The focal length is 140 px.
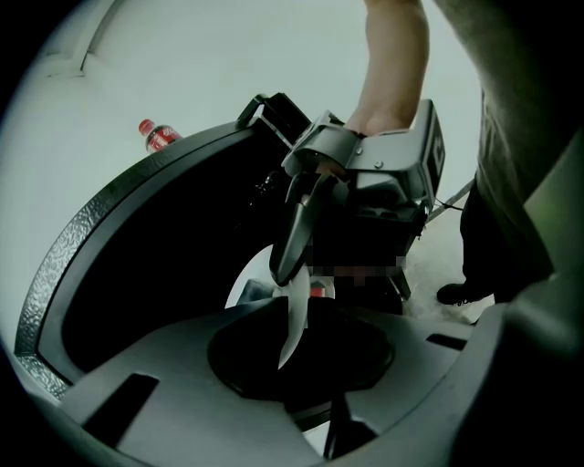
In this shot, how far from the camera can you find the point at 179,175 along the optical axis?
0.274ft

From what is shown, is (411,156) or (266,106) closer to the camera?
(411,156)

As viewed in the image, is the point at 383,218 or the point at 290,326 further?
the point at 383,218

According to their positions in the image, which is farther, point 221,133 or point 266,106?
point 266,106

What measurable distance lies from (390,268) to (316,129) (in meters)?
0.145

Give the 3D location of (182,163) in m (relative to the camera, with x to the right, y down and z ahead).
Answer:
(-0.090, -0.055, 0.087)

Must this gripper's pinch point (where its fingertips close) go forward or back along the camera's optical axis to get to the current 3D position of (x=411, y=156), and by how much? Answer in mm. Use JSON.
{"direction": "back", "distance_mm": 43}

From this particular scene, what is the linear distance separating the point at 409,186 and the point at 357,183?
4.1 cm

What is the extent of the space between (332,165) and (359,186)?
0.115 ft

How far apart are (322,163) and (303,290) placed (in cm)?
11.3

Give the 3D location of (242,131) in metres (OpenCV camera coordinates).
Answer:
(-0.070, -0.134, 0.155)

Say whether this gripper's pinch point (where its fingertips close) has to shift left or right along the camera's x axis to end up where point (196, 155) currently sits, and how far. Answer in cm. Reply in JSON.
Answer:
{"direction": "left", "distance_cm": 9.4}

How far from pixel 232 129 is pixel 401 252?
235 mm

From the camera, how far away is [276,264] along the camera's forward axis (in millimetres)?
130

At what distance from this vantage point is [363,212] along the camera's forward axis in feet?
0.427

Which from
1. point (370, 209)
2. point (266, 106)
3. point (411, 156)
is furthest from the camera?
point (266, 106)

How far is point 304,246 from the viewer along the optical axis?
0.123 metres

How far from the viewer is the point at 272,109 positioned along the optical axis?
0.179 meters

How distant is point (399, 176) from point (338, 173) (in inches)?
2.06

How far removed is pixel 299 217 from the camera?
118mm

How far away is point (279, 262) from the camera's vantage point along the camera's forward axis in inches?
4.97

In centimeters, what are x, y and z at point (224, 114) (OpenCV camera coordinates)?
(-28.2, -47.0, 41.7)

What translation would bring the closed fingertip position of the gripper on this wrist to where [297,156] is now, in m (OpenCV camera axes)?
(-0.005, -0.130, 0.020)

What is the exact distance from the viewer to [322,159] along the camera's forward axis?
0.123 metres

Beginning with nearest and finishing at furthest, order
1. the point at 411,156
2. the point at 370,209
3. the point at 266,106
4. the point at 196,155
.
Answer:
the point at 411,156, the point at 196,155, the point at 370,209, the point at 266,106

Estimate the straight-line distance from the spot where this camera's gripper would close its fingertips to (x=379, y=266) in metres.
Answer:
0.074

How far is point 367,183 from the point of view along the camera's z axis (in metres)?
0.095
